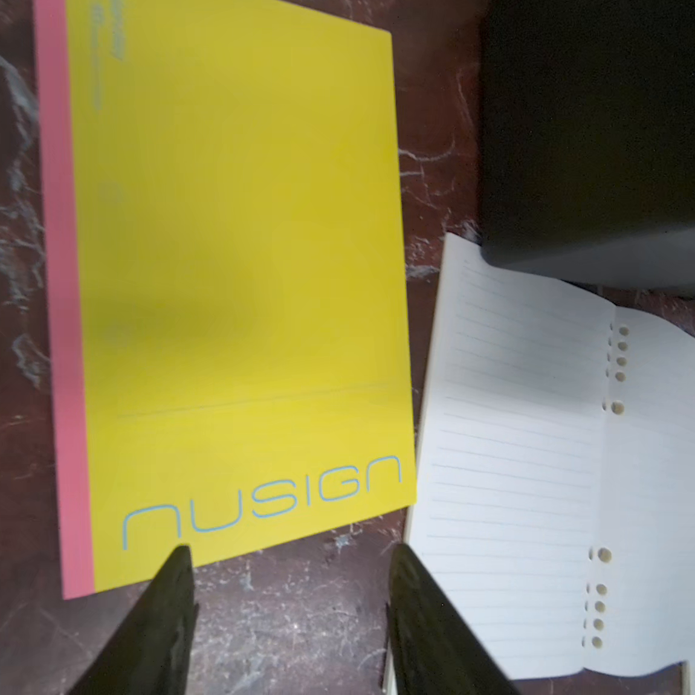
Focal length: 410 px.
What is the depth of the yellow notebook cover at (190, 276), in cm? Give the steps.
True size ≈ 15.3 cm
Edge pixels: (48, 283), (403, 266)
Size in pixels = √((403 − 48)² + (283 − 266)²) = 355 px
Distance from the camera = focal length × true size ÷ size in pixels = 410 × 15.3 ÷ 355 = 17.7 cm
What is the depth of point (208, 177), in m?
0.163
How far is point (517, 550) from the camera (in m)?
0.225
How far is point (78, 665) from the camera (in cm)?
14.0
